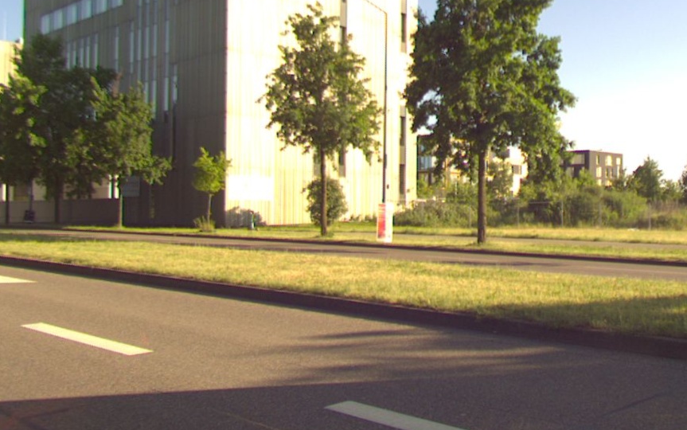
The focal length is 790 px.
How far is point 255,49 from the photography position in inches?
2271

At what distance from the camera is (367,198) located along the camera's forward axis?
64103 mm

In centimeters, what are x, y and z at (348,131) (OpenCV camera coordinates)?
(28, -339, 3360)

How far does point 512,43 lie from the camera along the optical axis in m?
26.2

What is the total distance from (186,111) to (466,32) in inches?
1438

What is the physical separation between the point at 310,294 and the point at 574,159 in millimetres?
19038

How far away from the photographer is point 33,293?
47.1 ft

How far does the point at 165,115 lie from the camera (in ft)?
206

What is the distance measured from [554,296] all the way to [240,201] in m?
47.9

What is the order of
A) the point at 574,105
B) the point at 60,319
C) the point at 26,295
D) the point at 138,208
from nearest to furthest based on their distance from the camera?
the point at 60,319
the point at 26,295
the point at 574,105
the point at 138,208

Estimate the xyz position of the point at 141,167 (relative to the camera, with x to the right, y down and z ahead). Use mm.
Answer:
(-12381, -2952, 52943)

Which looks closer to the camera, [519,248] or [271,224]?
[519,248]

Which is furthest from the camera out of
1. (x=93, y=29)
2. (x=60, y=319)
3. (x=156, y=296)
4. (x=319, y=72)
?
(x=93, y=29)

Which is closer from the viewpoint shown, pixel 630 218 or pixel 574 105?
pixel 574 105

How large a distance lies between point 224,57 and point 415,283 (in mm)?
47047

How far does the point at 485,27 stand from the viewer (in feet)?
90.6

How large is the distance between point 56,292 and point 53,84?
47326 millimetres

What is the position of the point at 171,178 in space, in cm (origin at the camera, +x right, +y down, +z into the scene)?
(-1239, -268, 6208)

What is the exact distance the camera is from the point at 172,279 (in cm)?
1441

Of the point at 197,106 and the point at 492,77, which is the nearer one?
the point at 492,77

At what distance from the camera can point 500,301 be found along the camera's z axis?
31.0 ft

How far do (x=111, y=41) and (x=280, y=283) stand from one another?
62.6 meters

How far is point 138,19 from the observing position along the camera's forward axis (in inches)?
2624
